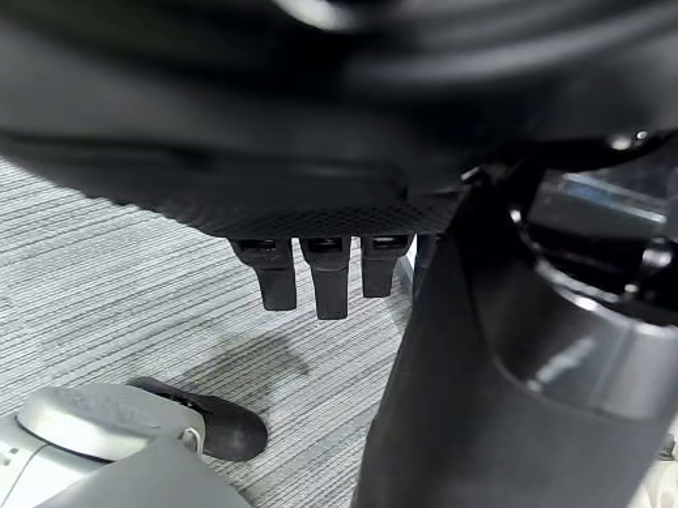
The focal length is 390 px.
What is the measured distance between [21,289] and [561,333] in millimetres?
647

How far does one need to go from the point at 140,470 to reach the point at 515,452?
0.167m

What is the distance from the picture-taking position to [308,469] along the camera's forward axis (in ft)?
2.005

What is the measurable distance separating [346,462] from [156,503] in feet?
1.780

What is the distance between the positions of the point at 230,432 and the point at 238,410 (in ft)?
0.104

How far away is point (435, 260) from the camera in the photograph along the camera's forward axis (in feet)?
0.270

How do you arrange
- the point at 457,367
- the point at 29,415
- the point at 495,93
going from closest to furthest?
1. the point at 495,93
2. the point at 457,367
3. the point at 29,415

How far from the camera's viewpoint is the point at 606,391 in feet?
0.196

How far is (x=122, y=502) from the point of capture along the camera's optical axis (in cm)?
14.7

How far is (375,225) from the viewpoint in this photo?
0.319ft

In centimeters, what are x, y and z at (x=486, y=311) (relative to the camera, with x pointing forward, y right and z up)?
(6.8, 2.6, -1.0)

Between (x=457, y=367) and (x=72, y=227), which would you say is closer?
(x=457, y=367)

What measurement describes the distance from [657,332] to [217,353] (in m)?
0.598

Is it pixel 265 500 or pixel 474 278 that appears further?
pixel 265 500

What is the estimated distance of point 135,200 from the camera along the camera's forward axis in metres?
0.079

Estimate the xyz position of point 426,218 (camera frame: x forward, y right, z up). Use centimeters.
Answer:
(9.2, 2.1, 0.8)

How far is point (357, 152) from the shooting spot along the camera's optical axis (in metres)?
0.063

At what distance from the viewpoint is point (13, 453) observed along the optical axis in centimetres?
22.7

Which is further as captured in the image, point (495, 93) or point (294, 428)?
point (294, 428)

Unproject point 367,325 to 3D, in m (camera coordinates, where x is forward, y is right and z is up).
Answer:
(0.665, 0.050, -0.122)

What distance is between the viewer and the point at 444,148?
2.38 inches

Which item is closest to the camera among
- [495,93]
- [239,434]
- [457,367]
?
[495,93]
